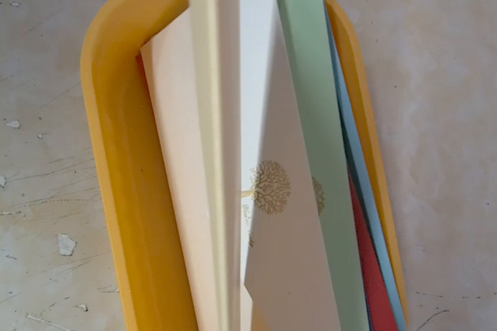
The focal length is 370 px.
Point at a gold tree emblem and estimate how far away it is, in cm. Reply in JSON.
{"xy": [270, 183], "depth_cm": 18.6}
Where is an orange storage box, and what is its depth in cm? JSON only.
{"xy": [149, 4], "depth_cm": 21.0}
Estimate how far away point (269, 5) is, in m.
0.180
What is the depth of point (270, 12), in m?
0.180
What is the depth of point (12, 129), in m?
0.241
